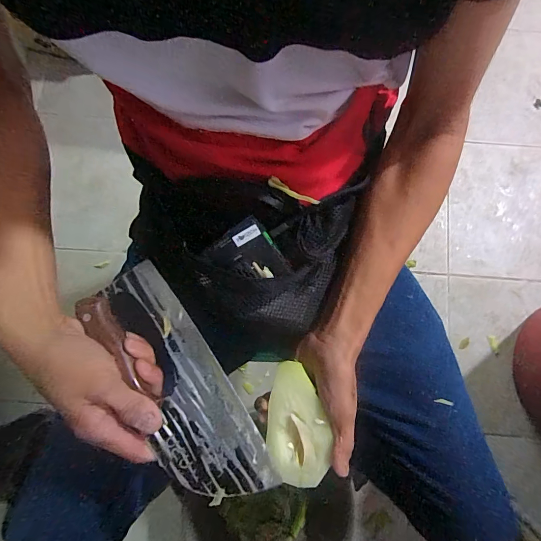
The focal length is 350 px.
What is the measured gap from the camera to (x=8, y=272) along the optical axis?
0.987ft

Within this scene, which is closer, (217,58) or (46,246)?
(217,58)

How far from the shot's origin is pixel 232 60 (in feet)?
0.860

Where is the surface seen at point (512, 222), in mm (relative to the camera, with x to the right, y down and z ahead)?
(669, -130, 909)

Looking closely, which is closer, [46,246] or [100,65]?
[100,65]

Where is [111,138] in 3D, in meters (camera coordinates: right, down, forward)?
(-0.453, -0.381, 1.083)

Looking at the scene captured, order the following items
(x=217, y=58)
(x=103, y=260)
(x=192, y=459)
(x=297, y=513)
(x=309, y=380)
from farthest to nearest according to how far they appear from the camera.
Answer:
(x=103, y=260), (x=297, y=513), (x=309, y=380), (x=192, y=459), (x=217, y=58)

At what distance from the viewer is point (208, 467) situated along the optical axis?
0.302 meters

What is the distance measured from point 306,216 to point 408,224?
10.3cm

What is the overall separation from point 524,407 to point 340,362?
759 mm

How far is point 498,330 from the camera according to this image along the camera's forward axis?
842 millimetres

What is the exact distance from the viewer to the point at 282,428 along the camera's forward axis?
33.4 cm

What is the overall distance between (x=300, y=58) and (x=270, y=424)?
316 millimetres

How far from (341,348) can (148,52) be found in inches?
11.34

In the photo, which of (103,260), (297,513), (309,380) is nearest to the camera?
(309,380)

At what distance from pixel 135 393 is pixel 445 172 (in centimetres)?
35.0

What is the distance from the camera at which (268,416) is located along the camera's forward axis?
1.111 ft

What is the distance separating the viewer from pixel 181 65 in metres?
0.275

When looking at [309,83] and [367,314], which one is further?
[367,314]

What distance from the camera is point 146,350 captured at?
0.330 meters

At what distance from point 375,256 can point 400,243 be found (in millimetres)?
27

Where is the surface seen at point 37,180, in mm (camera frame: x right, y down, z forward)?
(-209, -81, 344)

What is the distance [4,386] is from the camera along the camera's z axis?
1.129 metres
